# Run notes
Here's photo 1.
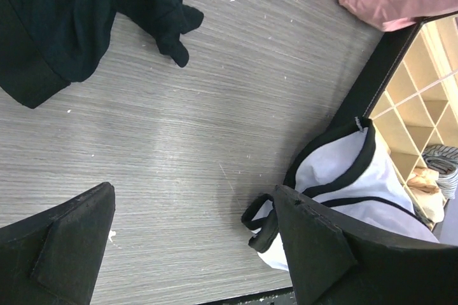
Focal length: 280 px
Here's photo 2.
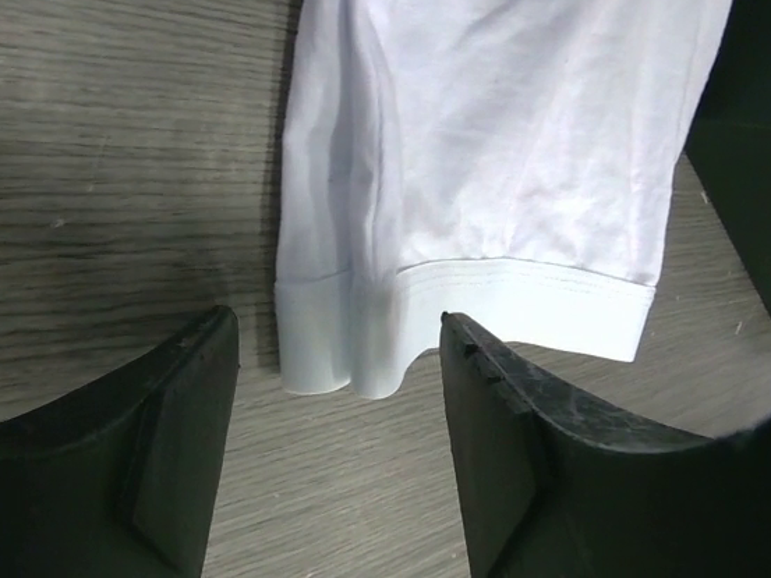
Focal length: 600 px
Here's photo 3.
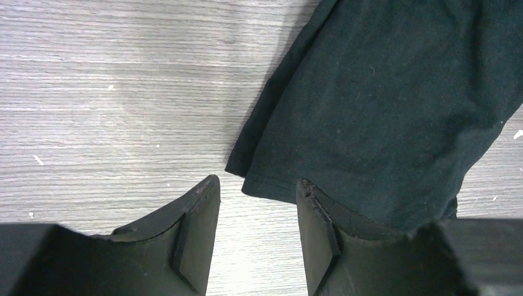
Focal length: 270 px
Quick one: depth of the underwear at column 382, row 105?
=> 184 mm
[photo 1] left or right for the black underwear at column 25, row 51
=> Left
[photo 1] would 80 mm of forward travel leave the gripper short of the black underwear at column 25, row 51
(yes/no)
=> Yes
